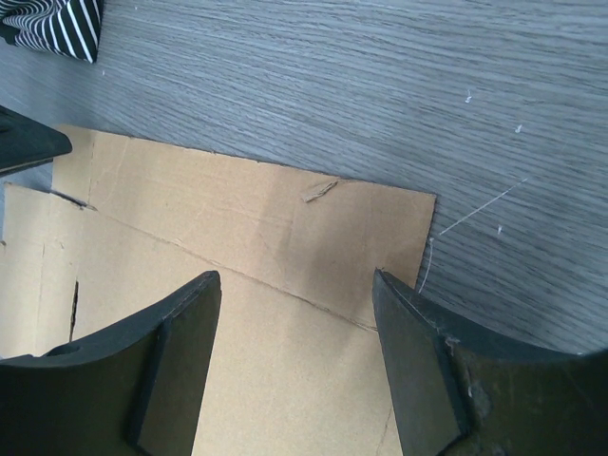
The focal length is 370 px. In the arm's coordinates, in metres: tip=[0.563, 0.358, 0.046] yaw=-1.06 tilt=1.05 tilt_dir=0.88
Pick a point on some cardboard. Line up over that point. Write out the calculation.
Cardboard: at (296, 241)
Spot straight below the gripper: (321, 274)
Gap right in the picture ≈ -0.012 m
Gap up in the picture ≈ 0.015 m
Picture right, in the arm's axes = (cos(yaw), sin(yaw)) = (cos(-1.06), sin(-1.06)) = (0.489, -0.872)
Picture up, in the arm's axes = (-sin(yaw), cos(yaw)) = (0.872, 0.489)
Move = gap right × picture right + gap up × picture up = -0.012 × (0.489, -0.872) + 0.015 × (0.872, 0.489) = (0.007, 0.018) m
Target = tip + move = (0.563, 0.358) + (0.007, 0.018) = (0.570, 0.376) m
Distance to move = √(0.007² + 0.018²) = 0.019 m
Lined up before moving (within 0.02 m)? 0.019 < 0.02, so yes
